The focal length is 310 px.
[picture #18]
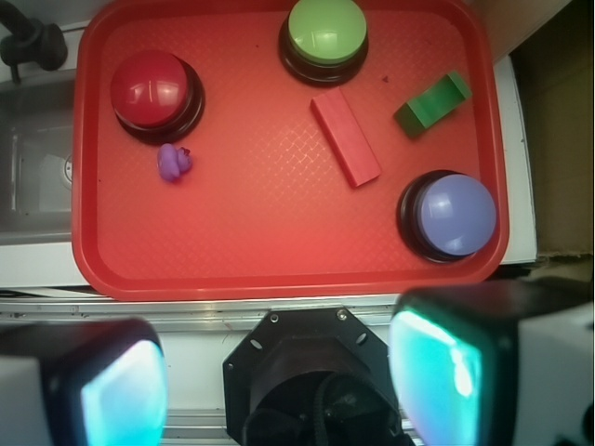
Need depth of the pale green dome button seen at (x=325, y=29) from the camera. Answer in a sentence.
The depth of the pale green dome button seen at (x=325, y=29) is 271 millimeters.
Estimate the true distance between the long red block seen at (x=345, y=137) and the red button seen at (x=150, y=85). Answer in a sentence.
The distance of the long red block seen at (x=345, y=137) from the red button seen at (x=150, y=85) is about 182 millimeters.
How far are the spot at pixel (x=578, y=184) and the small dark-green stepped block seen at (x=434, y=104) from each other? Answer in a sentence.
A straight line from the spot at pixel (x=578, y=184) to the small dark-green stepped block seen at (x=434, y=104) would be 156 millimeters long.
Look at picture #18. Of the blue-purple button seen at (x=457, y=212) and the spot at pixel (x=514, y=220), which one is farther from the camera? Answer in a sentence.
Of the spot at pixel (x=514, y=220) and the blue-purple button seen at (x=457, y=212), the one farther from the camera is the spot at pixel (x=514, y=220).
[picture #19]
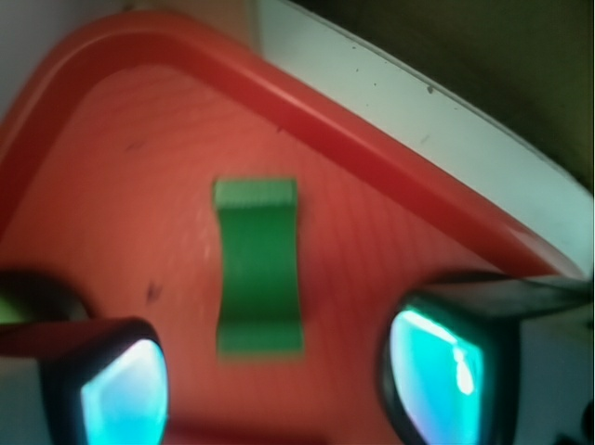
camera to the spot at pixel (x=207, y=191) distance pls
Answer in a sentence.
From the lens, the spot at pixel (x=207, y=191) is about 139 millimeters away.
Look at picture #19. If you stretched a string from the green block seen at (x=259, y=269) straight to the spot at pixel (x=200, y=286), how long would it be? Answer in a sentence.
The Euclidean distance from the green block seen at (x=259, y=269) to the spot at pixel (x=200, y=286) measures 31 millimeters.
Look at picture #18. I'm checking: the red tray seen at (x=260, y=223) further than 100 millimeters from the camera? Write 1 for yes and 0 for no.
1
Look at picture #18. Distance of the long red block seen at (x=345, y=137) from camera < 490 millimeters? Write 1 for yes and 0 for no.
1
